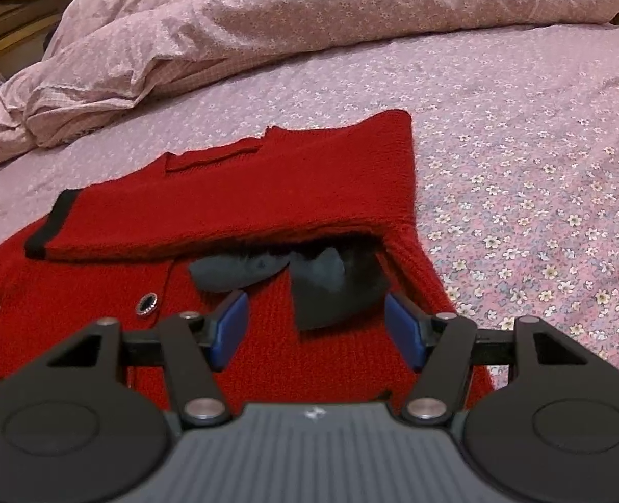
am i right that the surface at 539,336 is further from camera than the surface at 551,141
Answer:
No.
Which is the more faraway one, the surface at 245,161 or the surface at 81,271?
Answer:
The surface at 245,161.
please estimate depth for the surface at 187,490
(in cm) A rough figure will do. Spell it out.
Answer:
Four centimetres.
